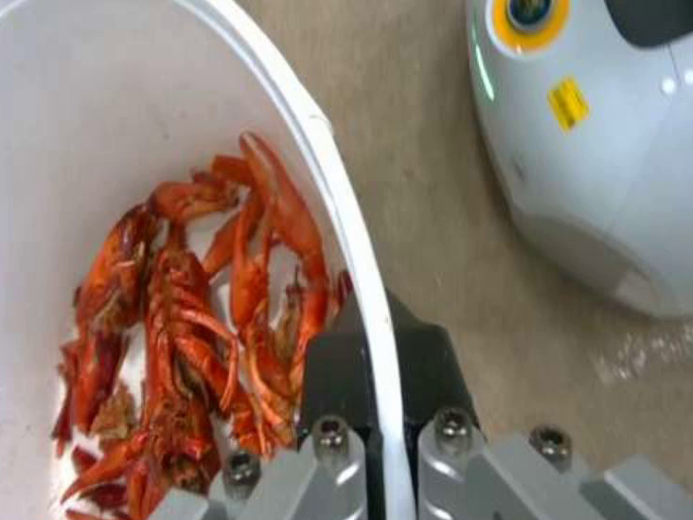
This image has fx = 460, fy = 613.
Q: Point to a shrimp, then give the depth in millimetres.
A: (x=189, y=336), 204 millimeters
